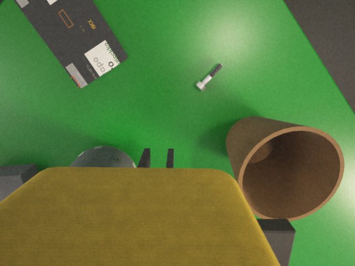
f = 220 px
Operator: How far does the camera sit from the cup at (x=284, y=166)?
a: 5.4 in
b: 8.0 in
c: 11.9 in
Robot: b: 8.0 in
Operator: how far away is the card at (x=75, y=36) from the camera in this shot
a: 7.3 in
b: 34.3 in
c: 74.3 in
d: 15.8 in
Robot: a: 7.3 in
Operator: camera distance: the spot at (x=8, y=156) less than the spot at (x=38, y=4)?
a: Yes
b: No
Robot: b: No
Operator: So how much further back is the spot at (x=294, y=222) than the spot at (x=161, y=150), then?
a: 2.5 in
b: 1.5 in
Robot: b: 1.5 in
